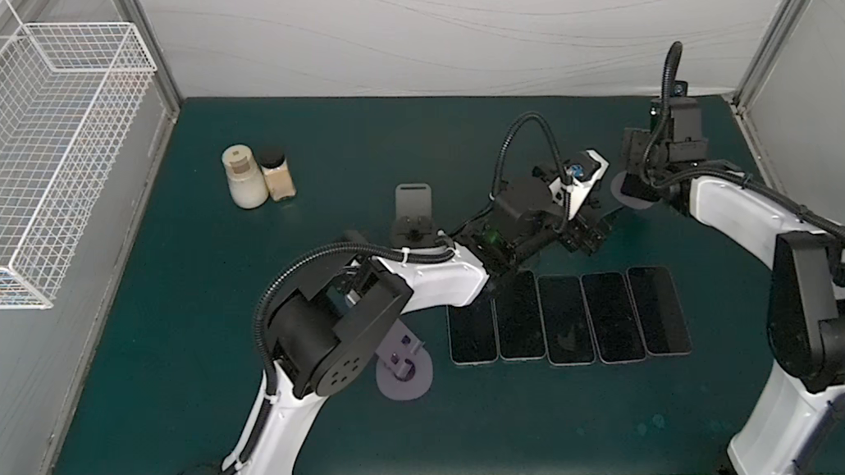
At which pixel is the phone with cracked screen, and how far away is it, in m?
(609, 299), 0.946 m
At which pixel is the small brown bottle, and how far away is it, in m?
(275, 166), 1.013 m
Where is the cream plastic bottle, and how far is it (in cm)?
(248, 189), 105.1 cm
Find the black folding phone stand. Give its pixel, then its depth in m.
(513, 205), 0.721 m
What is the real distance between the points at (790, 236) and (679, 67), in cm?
35.4
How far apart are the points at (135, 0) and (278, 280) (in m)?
0.79
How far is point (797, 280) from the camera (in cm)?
51.6
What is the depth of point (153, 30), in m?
1.13
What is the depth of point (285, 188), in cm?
105.8
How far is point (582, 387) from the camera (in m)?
0.87
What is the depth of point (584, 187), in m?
0.77
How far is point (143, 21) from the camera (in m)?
1.10
